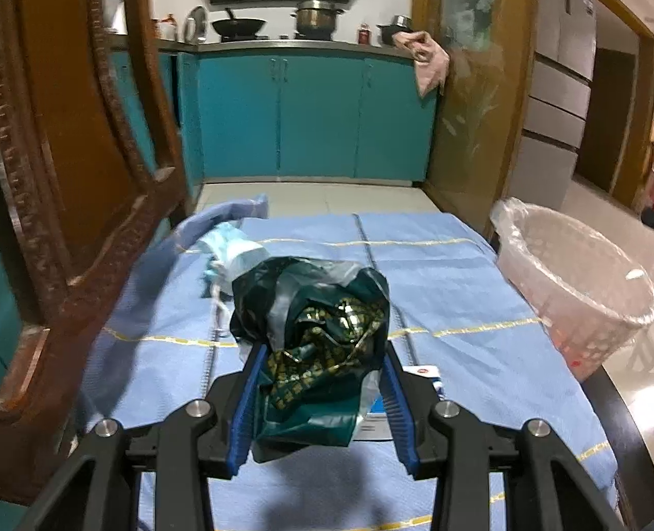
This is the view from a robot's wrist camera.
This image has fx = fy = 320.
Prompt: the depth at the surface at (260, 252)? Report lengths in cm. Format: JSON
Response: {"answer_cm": 31.8}

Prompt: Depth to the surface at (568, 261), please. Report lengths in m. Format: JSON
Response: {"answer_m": 0.437}

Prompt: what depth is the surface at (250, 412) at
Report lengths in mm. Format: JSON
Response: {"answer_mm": 87}

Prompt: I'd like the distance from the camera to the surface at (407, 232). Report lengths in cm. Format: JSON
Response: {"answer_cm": 42.4}

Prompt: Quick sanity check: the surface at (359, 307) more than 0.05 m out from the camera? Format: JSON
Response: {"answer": true}

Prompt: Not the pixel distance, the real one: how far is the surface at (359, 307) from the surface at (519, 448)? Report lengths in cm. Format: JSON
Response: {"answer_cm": 6.9}

